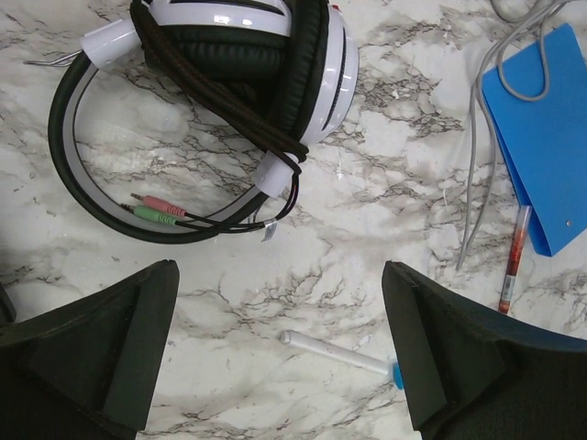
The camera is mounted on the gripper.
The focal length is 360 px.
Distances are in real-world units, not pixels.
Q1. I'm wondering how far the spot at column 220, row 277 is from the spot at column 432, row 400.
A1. 232 millimetres.

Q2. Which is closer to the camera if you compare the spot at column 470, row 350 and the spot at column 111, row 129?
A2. The spot at column 470, row 350.

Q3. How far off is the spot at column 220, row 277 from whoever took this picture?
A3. 305 millimetres.

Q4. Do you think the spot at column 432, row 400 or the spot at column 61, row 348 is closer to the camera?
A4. The spot at column 61, row 348.

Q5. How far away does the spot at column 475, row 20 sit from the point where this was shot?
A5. 372 millimetres.

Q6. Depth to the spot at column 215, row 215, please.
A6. 283 millimetres.

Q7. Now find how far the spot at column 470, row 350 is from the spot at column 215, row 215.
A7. 232 millimetres.

